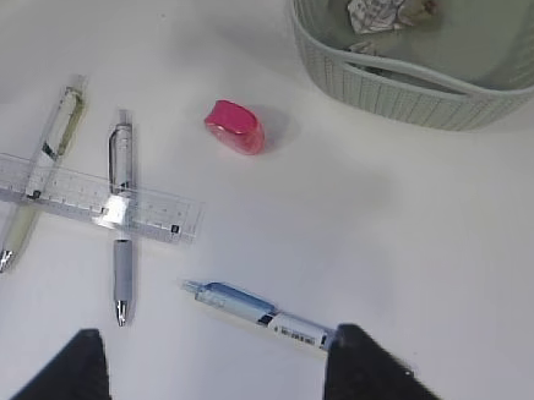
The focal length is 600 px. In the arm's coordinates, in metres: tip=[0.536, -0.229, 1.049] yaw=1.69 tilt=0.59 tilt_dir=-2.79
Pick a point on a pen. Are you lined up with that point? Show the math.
Pen: pixel (267, 318)
Where the gripper would land: (269, 318)
Gap right in the picture ≈ -0.002 m
Gap up in the picture ≈ 0.000 m
Picture right, in the arm's axes = (cos(yaw), sin(yaw)) = (cos(1.69), sin(1.69)) = (-0.119, 0.993)
Picture up, in the arm's axes = (-sin(yaw), cos(yaw)) = (-0.993, -0.119)
Move = gap right · picture right + gap up · picture up = -0.002 · (-0.119, 0.993) + 0.000 · (-0.993, -0.119) = (0.000, -0.002) m
Goal = tip + move = (0.536, -0.229) + (0.000, -0.002) = (0.536, -0.231) m
Length of the move = √(0.000² + (-0.002)²) = 0.002 m
Lined up (within 0.02 m)? 0.002 < 0.02, so yes
